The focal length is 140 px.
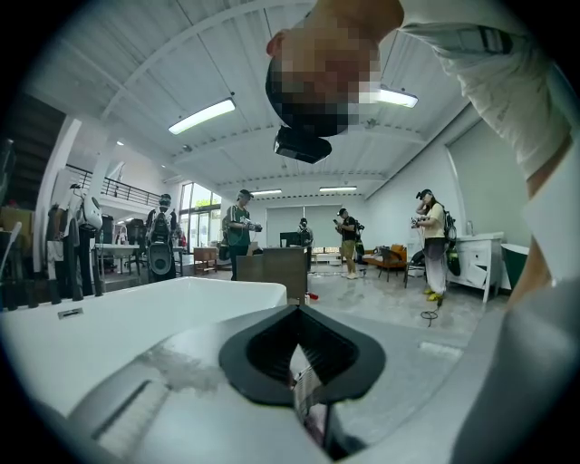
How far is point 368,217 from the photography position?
15.387 ft

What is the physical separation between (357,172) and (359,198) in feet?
4.57

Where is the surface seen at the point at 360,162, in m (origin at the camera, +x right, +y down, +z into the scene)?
(1.676, -1.866, 3.034)

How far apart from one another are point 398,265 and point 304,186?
3.62 m

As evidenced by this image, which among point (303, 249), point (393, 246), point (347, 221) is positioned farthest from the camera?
point (393, 246)

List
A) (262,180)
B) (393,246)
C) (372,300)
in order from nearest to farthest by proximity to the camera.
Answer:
1. (372,300)
2. (393,246)
3. (262,180)

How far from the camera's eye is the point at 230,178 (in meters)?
3.69

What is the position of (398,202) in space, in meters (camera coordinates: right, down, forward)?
(2.876, -0.927, 3.195)

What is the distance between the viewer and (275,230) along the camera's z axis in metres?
4.99

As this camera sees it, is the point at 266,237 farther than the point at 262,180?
Yes

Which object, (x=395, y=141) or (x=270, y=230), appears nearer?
(x=395, y=141)

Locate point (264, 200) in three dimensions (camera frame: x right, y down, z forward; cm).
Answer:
(-114.7, -134.9, 506.7)

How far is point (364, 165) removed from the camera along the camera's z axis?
314.5cm

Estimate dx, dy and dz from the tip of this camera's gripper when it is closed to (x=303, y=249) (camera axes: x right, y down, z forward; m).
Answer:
(0.086, 0.091, 1.305)

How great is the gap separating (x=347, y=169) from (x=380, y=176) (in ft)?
3.50

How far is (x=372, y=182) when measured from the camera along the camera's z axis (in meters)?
3.98

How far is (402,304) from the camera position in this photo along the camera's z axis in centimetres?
137.3

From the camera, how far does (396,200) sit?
3.27 m

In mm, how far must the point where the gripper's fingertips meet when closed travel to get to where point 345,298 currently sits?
2024

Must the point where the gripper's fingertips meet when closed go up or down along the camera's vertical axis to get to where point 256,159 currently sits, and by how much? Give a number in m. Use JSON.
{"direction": "up", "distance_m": 1.871}

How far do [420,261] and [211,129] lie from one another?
4.32m

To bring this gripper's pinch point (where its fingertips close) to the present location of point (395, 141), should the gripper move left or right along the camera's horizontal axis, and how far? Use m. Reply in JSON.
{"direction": "right", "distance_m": 2.083}

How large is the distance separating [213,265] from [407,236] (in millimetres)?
5447

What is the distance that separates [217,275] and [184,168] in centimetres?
283.1

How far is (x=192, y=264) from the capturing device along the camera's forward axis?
10.242 ft

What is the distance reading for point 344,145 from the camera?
2466mm
